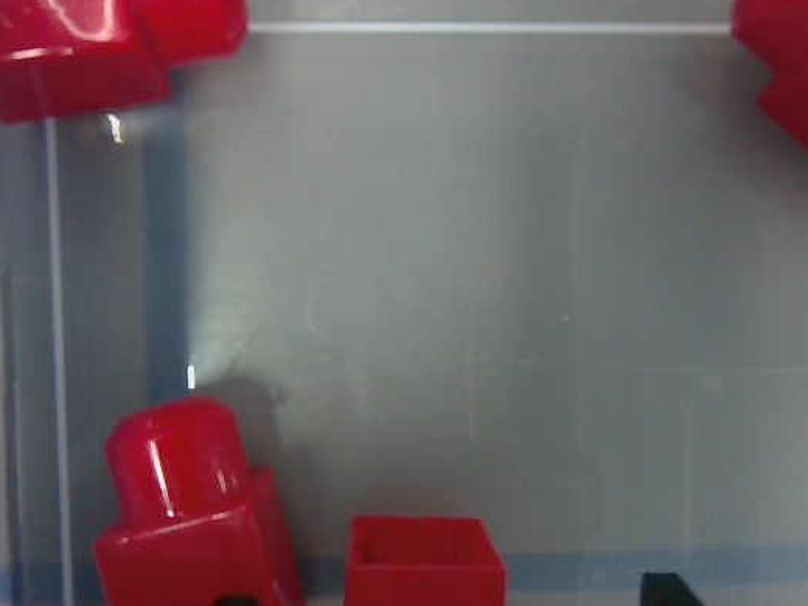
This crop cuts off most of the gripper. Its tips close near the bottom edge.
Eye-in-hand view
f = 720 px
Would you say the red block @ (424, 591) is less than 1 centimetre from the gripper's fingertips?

No.

